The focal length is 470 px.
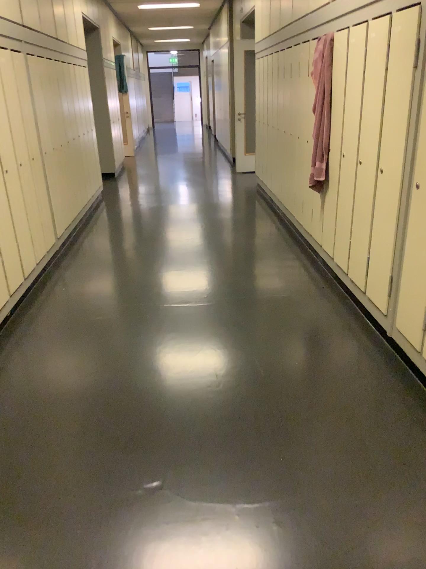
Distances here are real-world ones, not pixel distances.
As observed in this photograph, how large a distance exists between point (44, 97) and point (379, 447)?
397 cm

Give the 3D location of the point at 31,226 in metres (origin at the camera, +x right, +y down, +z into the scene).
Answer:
(-1.40, -0.40, 3.64)

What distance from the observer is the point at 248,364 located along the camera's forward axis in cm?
264

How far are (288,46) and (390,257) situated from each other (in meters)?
2.95

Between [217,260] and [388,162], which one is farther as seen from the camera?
[217,260]

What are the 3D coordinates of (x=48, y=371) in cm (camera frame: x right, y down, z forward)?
(-92, 52, 265)

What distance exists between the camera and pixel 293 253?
14.3 ft

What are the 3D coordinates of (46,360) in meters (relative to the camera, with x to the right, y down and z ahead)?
(-0.97, 0.48, 2.76)

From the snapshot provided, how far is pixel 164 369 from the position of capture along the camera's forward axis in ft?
8.65

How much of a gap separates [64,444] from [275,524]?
988 millimetres

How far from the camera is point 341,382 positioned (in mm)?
2439

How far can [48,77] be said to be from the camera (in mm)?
4504

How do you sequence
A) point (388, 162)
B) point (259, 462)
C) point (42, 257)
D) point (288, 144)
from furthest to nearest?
point (288, 144), point (42, 257), point (388, 162), point (259, 462)

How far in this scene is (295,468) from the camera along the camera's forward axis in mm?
1906

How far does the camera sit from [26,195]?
357 cm

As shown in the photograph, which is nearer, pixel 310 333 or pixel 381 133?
pixel 381 133

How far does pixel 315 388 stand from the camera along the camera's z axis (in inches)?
94.5

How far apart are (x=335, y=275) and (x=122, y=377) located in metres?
1.90

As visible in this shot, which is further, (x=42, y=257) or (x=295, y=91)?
(x=295, y=91)

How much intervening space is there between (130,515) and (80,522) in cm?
18

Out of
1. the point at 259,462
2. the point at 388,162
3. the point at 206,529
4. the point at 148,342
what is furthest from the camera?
the point at 148,342

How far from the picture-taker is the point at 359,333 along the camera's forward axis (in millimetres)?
2891

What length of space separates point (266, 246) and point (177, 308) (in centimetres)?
150
